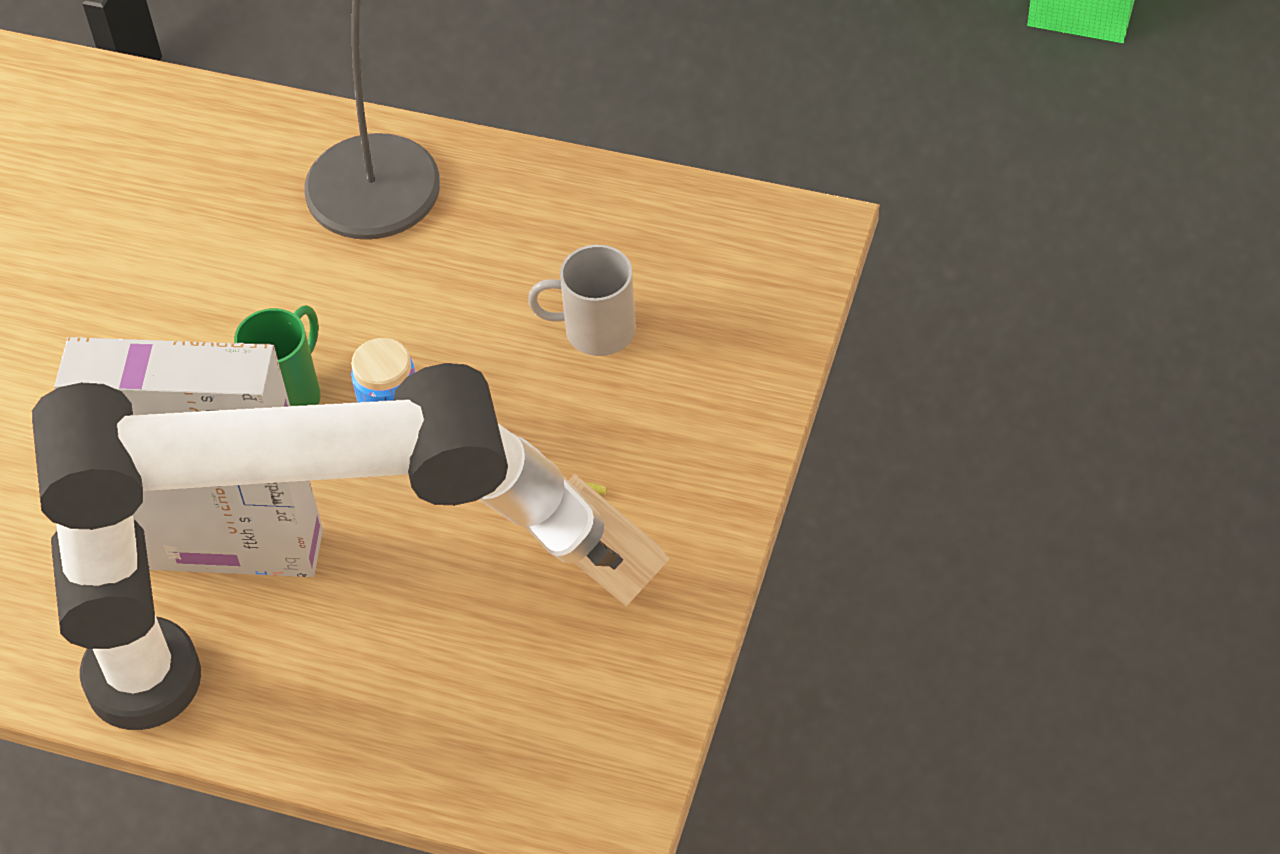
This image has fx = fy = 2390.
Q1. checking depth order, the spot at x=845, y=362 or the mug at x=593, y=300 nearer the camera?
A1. mug at x=593, y=300

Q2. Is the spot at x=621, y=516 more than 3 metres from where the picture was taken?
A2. no

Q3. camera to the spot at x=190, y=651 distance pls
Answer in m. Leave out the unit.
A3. 2.33

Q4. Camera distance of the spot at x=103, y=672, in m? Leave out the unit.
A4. 2.30

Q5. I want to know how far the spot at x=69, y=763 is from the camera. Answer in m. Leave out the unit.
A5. 3.26

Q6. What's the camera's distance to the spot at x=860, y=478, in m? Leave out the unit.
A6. 3.48

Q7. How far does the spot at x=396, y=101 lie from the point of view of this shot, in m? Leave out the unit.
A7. 3.97

